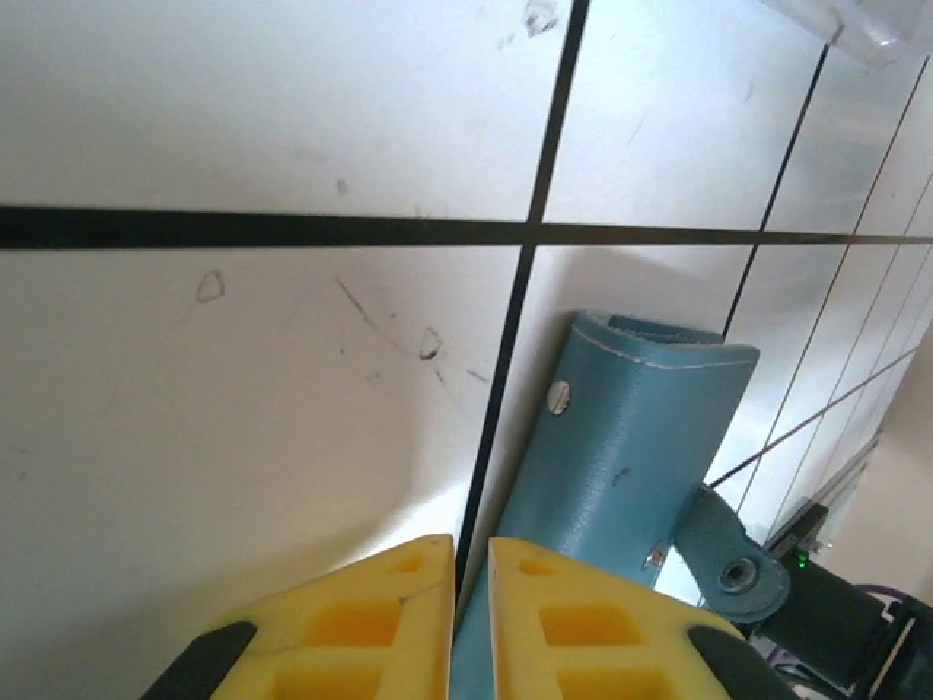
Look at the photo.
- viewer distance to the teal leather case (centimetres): 10.3
